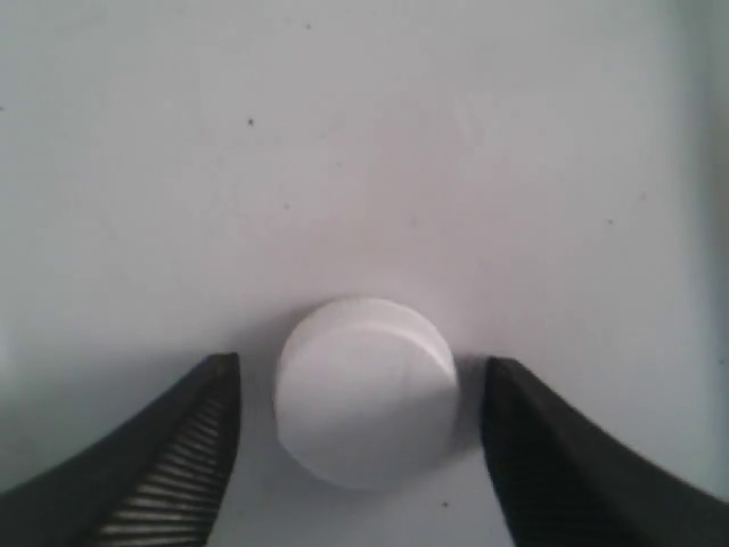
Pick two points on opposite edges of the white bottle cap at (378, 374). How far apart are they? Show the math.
True size ≈ 3.8 cm
Edge pixels: (368, 490), (386, 300)
Size in pixels = √((386 - 368)² + (490 - 300)²) = 191 px
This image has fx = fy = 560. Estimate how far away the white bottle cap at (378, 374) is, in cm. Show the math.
Distance = focal length × true size / size in pixels = 560 × 3.8 / 191 = 11.1 cm
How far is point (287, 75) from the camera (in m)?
0.114
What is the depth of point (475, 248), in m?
0.120
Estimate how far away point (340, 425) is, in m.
0.109
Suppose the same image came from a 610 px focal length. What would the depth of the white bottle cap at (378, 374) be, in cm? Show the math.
Distance = focal length × true size / size in pixels = 610 × 3.8 / 191 = 12.1 cm
